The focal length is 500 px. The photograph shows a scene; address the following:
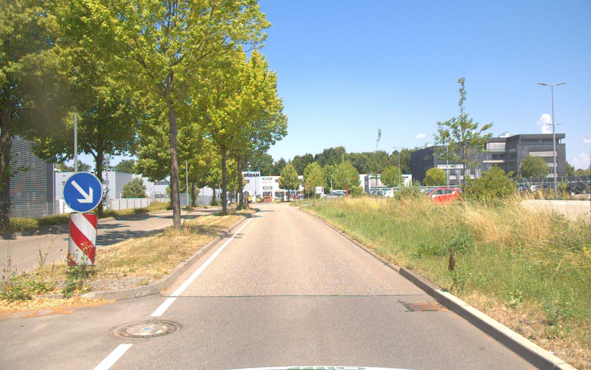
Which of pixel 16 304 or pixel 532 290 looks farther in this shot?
pixel 16 304

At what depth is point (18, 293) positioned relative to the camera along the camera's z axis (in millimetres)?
6784

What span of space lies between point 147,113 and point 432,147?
1467 centimetres

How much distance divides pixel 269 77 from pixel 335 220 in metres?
8.56

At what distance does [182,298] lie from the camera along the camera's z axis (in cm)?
714

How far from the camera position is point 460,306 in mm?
6109

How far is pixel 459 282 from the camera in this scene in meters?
7.08

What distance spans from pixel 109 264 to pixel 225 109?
1669 centimetres

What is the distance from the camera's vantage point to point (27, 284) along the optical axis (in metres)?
6.76

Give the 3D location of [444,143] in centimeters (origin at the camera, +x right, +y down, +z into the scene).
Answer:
(484, -123, 1668)

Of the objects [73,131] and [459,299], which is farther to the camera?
[73,131]

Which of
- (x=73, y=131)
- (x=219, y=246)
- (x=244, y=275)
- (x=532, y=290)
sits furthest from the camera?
(x=73, y=131)

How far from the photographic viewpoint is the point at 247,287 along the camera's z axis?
25.9 ft

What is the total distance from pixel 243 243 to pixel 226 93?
13598 mm

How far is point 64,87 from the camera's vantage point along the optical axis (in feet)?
53.0

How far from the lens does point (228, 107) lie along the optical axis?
2478 centimetres

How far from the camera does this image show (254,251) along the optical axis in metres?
12.4

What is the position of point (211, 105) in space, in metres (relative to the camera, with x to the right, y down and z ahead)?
(-4.55, -3.74, 25.60)

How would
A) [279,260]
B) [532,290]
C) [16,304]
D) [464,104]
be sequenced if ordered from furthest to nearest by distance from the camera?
[464,104]
[279,260]
[16,304]
[532,290]

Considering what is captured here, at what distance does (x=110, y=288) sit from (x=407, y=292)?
427 centimetres

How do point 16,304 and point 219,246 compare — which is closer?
point 16,304

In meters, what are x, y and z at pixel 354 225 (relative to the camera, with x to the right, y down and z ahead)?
(1.91, 1.47, 17.60)

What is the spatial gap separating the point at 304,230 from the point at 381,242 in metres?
6.55
